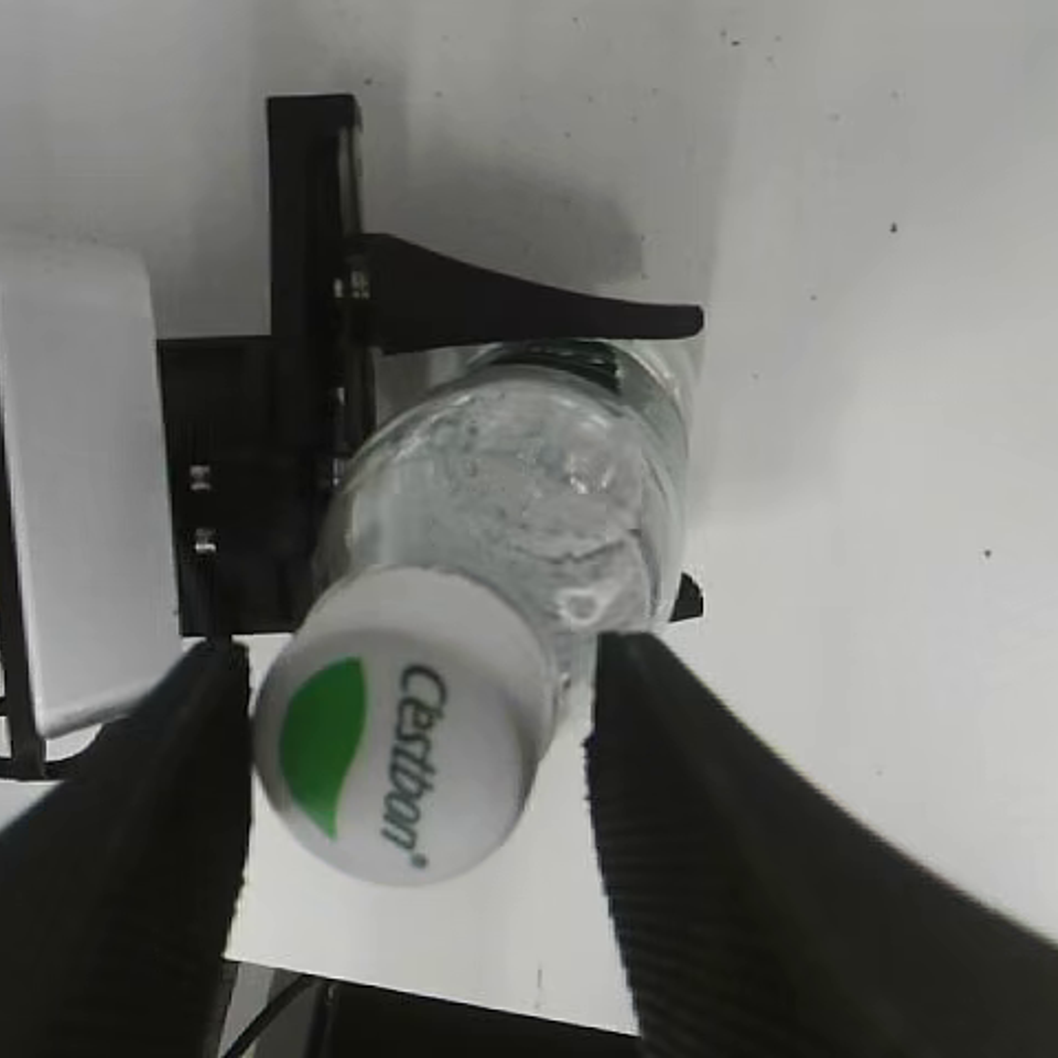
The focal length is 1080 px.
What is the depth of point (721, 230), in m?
0.257
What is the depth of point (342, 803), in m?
0.110
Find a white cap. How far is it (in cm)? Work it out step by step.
Location: (402, 726)
Endpoints: (333, 864), (474, 582)
Span in the image = √((474 - 333)² + (864 - 582)²) = 315 px
True span ≈ 3.2 cm
Distance = focal length × true span / span in the image = 1080 × 3.2 / 315 = 11.0 cm
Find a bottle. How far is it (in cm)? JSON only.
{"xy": [505, 527], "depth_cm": 14.7}
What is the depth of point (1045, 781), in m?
0.278
